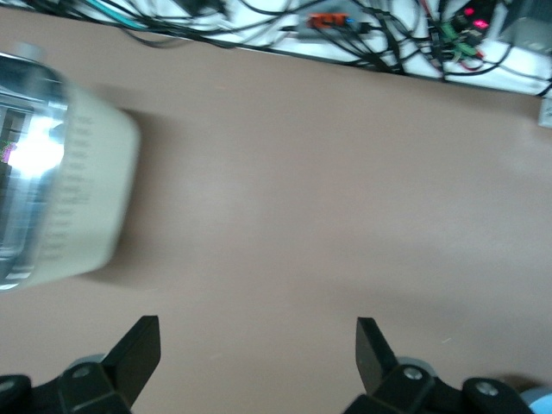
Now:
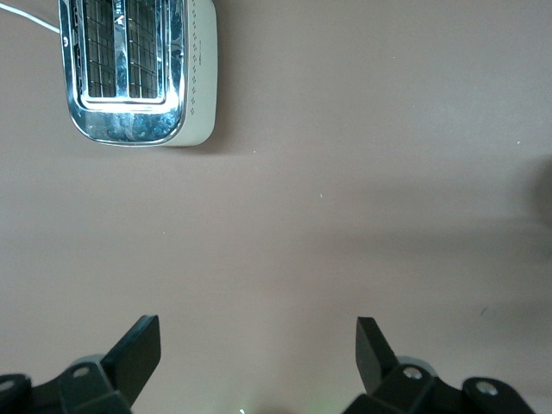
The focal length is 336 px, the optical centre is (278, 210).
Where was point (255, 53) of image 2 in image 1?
[173, 187]
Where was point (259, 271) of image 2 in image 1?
out of view
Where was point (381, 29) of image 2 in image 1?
[310, 190]
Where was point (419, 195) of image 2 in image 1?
[329, 379]
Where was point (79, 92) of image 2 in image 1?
out of view
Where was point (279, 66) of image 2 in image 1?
[196, 206]
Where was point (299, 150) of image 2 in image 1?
[201, 300]
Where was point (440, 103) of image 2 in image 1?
[364, 279]
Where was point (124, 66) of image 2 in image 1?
out of view
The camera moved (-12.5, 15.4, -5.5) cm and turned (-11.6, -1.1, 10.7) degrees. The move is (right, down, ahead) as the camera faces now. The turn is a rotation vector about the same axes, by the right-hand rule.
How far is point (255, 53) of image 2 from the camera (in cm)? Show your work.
In image 1: (173, 187)
Lens distortion: small
Corrected for the turn = (173, 187) rotated by (11.6, 1.1, -10.7) degrees = (168, 138)
Shift in x = 168 − 255 = -87 px
Pixels from centre = 168 − 278 = -110 px
Depth = (focal length × move right − pixels from centre × move ahead) / shift = (336 × (-12.5) − (-110) × (-5.5)) / (-87) = (-4200 − 605) / (-87) = -4805 / (-87) = 55.2 cm
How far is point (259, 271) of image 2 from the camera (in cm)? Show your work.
In image 1: out of view, so can't triangulate
Estimated depth ≈ 62.4 cm
